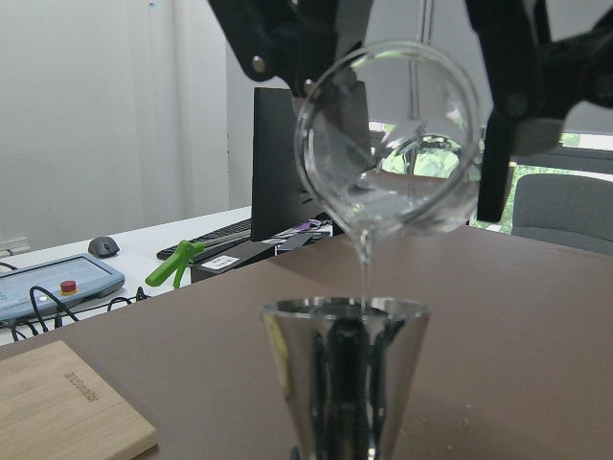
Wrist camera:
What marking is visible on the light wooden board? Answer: The board bears a small line of dark lettering near one edge.
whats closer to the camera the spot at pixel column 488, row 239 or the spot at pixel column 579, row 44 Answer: The spot at pixel column 579, row 44.
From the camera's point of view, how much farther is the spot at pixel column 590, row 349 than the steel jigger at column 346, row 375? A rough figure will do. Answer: 52cm.
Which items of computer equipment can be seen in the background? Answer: A black monitor, a keyboard and a dark mouse can be seen.
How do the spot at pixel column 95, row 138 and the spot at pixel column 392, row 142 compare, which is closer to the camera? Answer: The spot at pixel column 392, row 142.
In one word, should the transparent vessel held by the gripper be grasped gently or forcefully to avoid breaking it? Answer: Gently
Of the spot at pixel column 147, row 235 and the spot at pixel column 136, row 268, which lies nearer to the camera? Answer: The spot at pixel column 136, row 268.
